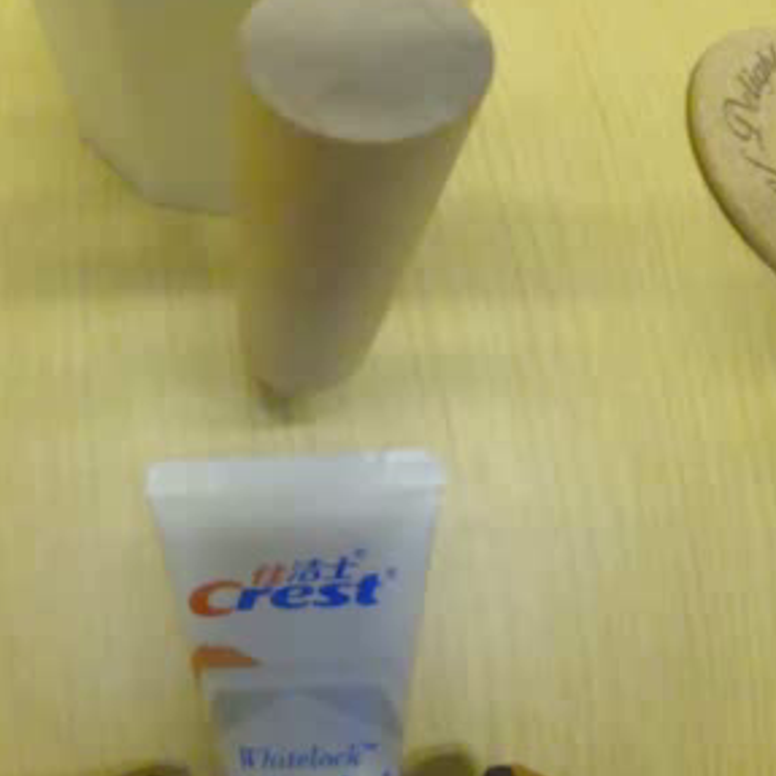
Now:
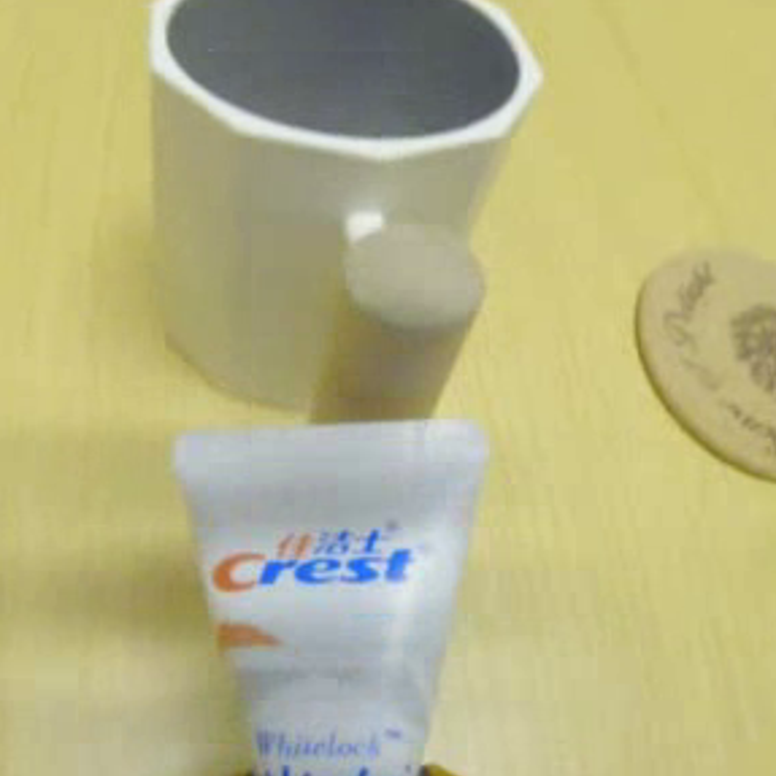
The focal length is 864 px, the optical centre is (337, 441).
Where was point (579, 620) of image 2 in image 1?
[621, 478]
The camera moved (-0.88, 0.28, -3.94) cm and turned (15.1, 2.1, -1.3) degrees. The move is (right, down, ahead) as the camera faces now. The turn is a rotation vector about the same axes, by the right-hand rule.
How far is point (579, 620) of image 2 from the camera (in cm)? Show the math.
Same point in image 1: (621, 478)
Lens distortion: too large to triangulate
Estimated depth ≈ 18.9 cm
